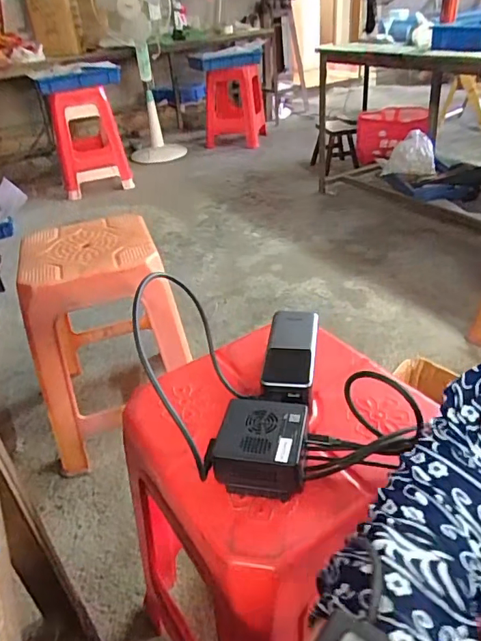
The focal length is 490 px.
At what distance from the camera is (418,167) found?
2574 mm

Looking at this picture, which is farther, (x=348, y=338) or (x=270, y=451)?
(x=348, y=338)

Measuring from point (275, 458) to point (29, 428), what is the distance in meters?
1.030

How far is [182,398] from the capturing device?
557mm

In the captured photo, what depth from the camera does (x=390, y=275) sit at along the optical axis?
69.77 inches

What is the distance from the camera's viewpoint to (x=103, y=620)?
0.854 meters

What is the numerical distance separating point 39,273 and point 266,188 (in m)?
2.092

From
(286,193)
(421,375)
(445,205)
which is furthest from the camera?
(286,193)

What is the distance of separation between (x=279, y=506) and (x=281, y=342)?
0.585 ft

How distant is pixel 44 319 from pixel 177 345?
0.300 m

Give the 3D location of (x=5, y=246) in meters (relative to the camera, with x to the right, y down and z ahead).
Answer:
(-1.075, -0.340, 2.239)

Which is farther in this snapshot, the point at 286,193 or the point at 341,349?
the point at 286,193

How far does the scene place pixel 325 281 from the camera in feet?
5.957

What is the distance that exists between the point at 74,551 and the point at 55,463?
25.0 centimetres

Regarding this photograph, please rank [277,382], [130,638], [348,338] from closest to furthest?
[277,382], [130,638], [348,338]

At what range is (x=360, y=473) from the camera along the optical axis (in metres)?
0.447

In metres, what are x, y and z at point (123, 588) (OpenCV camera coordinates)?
(-0.215, 0.490, 0.896)

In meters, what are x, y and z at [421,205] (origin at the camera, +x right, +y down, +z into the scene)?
(0.869, -0.553, 2.349)

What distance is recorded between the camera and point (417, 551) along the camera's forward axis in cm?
24.5

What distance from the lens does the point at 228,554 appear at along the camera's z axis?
39.7 centimetres

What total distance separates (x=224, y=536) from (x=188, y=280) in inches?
60.87

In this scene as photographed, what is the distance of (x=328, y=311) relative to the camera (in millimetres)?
1644
